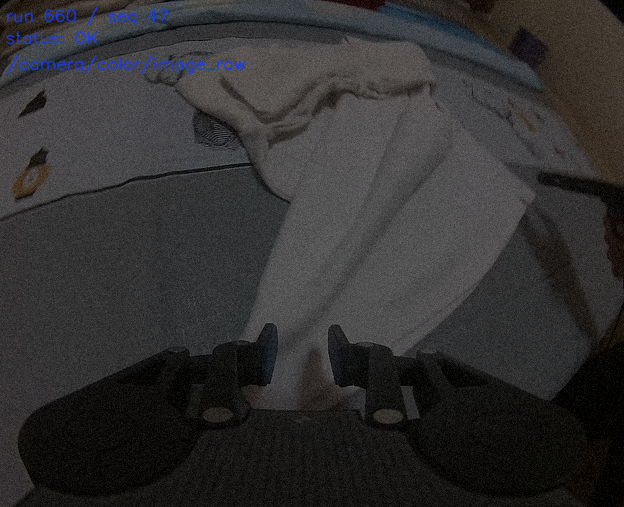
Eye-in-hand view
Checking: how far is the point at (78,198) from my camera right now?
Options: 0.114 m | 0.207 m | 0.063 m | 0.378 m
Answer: 0.207 m
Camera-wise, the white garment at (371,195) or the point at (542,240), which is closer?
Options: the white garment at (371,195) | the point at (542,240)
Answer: the white garment at (371,195)
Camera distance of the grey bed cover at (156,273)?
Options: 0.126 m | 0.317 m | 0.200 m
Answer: 0.200 m
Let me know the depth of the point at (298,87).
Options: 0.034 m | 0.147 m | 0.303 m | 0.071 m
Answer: 0.303 m
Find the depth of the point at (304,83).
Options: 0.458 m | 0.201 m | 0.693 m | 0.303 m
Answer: 0.303 m
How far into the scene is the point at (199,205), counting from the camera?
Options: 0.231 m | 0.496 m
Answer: 0.231 m
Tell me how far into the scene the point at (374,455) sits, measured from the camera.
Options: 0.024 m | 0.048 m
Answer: 0.048 m
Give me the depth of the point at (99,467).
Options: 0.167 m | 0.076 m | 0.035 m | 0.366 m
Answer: 0.035 m
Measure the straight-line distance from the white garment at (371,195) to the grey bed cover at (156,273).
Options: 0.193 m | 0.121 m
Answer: 0.193 m
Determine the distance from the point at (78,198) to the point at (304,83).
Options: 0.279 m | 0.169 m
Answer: 0.279 m
